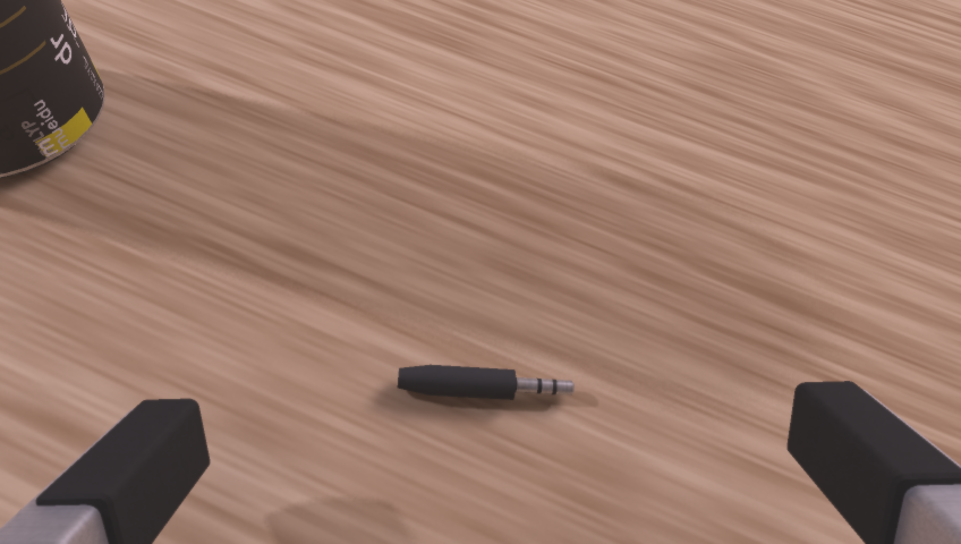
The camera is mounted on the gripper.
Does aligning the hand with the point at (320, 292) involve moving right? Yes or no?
No
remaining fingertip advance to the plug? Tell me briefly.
Approximately 2.7 cm.
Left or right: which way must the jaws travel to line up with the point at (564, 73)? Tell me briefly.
right
